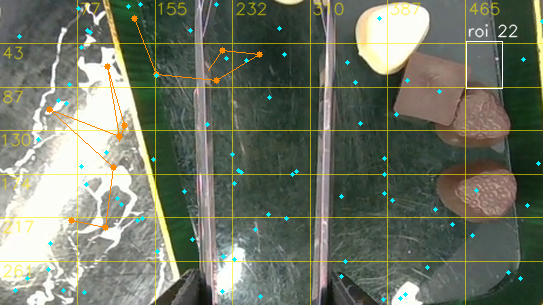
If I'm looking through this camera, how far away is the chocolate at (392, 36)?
20.2 cm.
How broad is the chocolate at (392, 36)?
2.9 cm.
